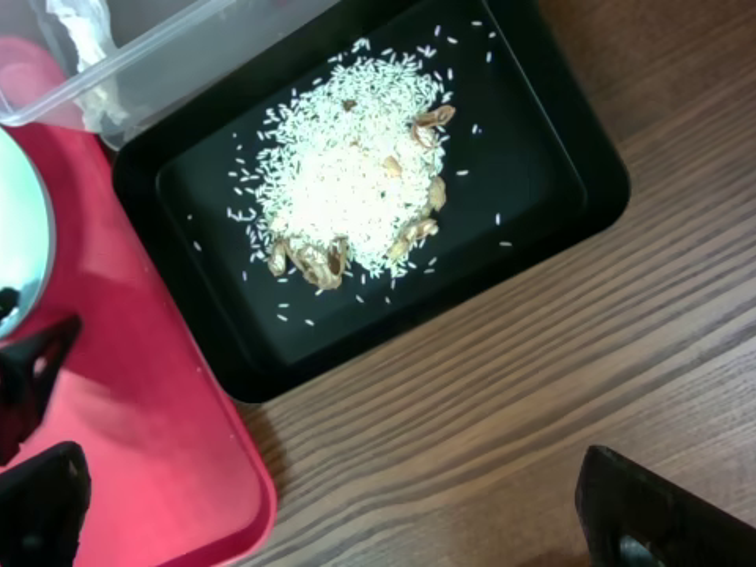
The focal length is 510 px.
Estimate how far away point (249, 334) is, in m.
0.359
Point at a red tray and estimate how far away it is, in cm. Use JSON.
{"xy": [185, 498], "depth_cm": 38.0}
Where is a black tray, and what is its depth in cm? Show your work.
Position in the image: (548, 175)
Edges: (164, 279), (564, 65)
Apparent size = sqrt((564 - 164)**2 + (279 - 65)**2) = 454 px
True size ~ 27.3 cm
Depth = focal length * true size / apparent size = 510 * 27.3 / 454 = 30.7 cm
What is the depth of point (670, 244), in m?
0.314
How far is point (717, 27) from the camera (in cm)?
29.9
